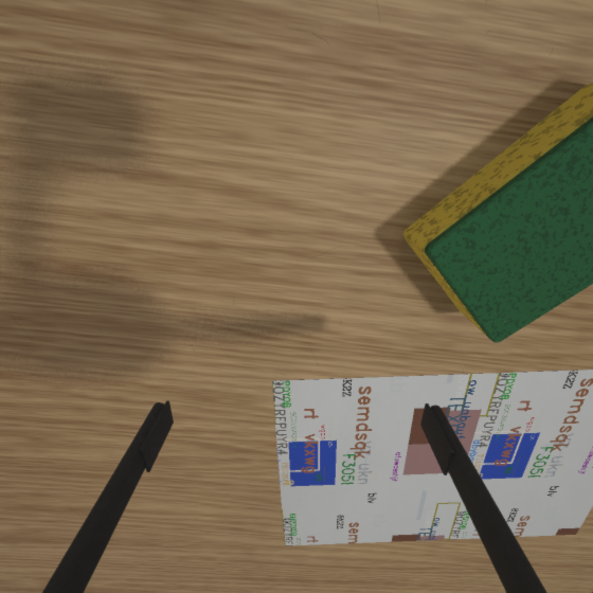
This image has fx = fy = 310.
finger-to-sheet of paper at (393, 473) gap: 8 inches
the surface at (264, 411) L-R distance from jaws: Left by 1 inch
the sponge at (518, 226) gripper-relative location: Right by 4 inches, then up by 3 inches, then forward by 2 inches
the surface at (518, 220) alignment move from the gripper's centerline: Right by 4 inches, then up by 3 inches
